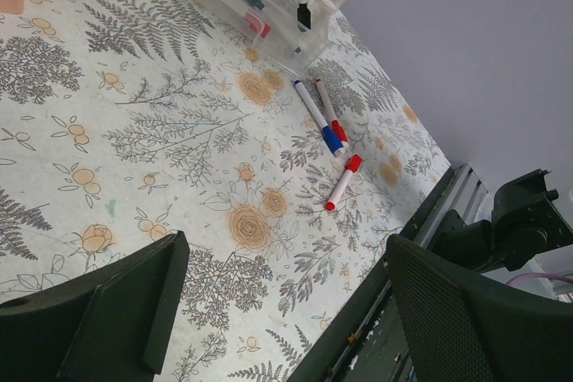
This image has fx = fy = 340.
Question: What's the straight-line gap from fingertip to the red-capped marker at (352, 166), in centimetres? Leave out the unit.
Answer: 28.1

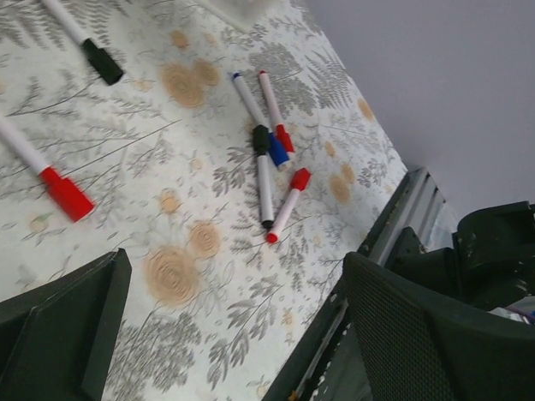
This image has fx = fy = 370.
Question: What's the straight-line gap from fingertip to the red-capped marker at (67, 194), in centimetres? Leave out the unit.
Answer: 11.9

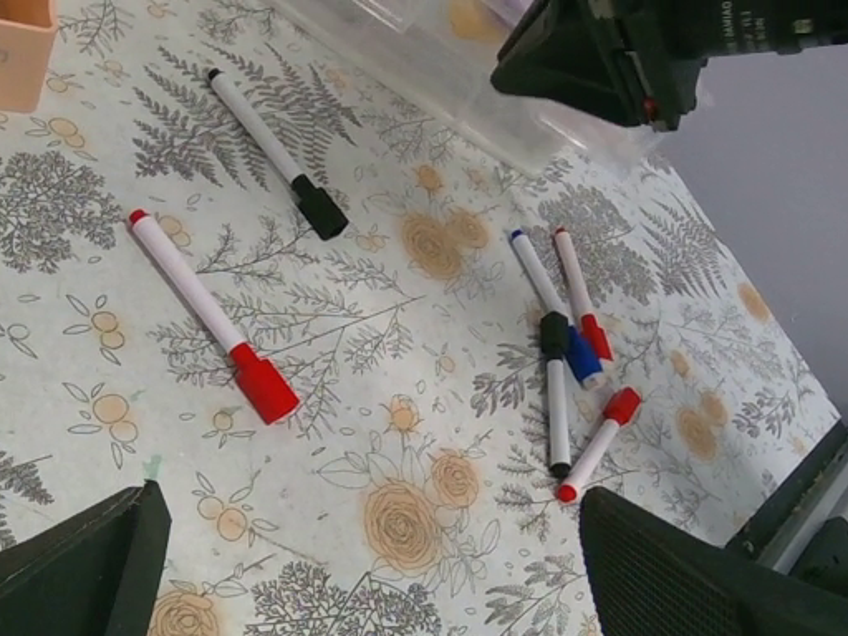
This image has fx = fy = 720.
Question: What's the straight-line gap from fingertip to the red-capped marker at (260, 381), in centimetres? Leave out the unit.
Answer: 14.9

